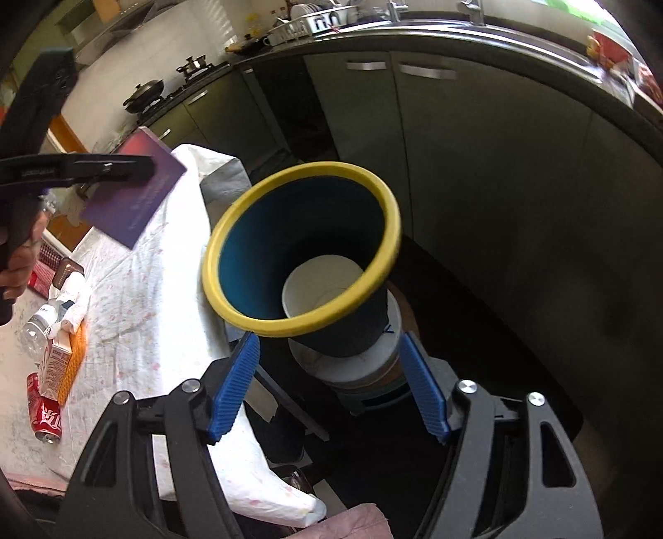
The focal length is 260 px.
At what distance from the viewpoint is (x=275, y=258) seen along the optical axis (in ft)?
1.30

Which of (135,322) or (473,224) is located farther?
(473,224)

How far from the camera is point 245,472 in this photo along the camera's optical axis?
15.4cm

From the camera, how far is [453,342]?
0.72 meters

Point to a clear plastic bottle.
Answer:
[35,328]

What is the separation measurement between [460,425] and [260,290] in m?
0.34

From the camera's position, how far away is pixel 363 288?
0.21 meters

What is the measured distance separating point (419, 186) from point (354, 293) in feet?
1.82

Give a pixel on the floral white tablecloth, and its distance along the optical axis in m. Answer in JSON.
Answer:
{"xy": [145, 299], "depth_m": 0.220}

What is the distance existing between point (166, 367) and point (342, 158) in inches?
37.71

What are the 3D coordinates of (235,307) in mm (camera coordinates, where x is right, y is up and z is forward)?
(-101, -39, 262)

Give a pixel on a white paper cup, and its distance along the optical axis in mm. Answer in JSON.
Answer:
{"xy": [319, 286], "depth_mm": 386}

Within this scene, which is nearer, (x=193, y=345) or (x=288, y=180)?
(x=193, y=345)

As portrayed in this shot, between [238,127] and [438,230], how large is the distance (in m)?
1.40

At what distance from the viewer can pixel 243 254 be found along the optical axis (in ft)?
1.12

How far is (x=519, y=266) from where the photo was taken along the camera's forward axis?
467mm

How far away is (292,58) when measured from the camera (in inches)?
25.42

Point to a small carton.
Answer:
(56, 365)

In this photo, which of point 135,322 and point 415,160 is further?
point 415,160

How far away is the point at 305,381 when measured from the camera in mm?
814

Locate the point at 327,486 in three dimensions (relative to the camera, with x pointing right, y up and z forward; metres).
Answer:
(-0.004, -0.674, 0.594)

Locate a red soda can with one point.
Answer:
(46,419)
